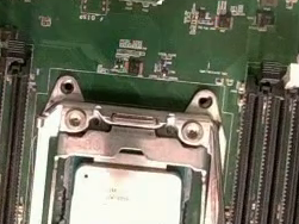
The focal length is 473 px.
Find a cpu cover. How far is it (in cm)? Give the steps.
Location: (128, 135)
Endpoints: (31, 183), (222, 183)
Span in pixels = 222 - 31 = 191 px
Real span: about 7.7 cm
Depth = focal length * real span / span in pixels = 473 * 7.7 / 191 = 19.1 cm
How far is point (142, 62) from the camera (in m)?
0.191
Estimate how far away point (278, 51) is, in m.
0.189
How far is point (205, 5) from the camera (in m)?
0.190
